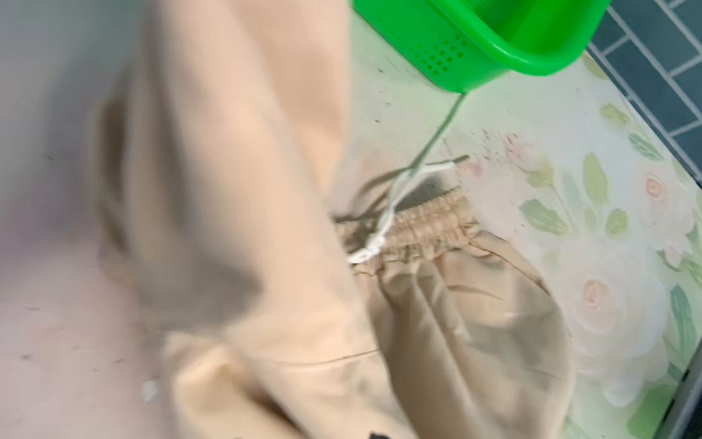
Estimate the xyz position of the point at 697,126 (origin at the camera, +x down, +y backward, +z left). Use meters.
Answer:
(-0.103, -0.545, -0.403)

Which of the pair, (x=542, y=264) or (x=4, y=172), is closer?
(x=4, y=172)

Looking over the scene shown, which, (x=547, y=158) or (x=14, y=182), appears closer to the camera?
(x=14, y=182)

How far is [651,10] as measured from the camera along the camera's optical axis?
0.50 metres

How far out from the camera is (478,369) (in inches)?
11.15

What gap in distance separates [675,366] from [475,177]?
0.26 meters

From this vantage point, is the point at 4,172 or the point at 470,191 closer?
the point at 4,172

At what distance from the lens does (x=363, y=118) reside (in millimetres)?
375

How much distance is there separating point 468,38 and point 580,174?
8.30 inches

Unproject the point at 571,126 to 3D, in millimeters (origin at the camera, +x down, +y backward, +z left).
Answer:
(-92, -473, -229)

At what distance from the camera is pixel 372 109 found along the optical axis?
0.38 m

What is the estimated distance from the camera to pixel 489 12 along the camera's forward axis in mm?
457

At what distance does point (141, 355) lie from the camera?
0.26 m

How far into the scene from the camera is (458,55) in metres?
0.35

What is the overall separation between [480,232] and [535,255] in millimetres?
71

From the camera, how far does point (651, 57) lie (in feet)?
1.73

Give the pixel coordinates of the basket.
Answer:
(535, 47)

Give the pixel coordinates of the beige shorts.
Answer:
[240,126]

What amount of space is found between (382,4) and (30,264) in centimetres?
31.8
